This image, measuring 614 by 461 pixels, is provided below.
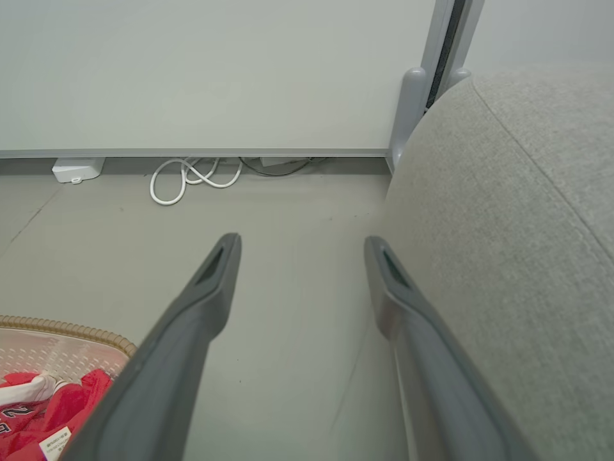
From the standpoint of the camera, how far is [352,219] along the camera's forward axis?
2.022ft

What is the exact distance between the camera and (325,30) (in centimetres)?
48.9

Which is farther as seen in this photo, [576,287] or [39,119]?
[39,119]

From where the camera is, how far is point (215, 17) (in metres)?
0.474

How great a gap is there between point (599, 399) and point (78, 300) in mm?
604

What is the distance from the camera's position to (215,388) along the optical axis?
0.403 metres

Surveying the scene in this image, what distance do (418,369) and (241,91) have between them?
58.6cm

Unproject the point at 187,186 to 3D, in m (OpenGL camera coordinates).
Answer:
(-0.263, 0.097, -0.681)

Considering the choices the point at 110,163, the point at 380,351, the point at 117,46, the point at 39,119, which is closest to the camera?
the point at 380,351

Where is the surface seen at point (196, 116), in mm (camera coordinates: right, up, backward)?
(-213, 218, -593)

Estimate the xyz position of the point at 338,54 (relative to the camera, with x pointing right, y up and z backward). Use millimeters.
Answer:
(51, 292, -515)

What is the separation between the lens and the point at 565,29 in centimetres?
48.0

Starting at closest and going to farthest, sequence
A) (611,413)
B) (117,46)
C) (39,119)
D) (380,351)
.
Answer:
1. (611,413)
2. (380,351)
3. (117,46)
4. (39,119)

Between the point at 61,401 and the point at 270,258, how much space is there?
13.03 inches

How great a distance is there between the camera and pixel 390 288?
0.264 ft

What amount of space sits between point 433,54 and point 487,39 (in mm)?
85

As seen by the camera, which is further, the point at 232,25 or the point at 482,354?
the point at 232,25

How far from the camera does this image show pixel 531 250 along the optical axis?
154 millimetres

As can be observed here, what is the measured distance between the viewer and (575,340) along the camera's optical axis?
0.123m

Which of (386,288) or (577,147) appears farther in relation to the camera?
(577,147)

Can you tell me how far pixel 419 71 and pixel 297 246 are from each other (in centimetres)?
37.0

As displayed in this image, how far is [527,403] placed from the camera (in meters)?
0.133

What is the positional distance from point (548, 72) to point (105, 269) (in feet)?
2.099
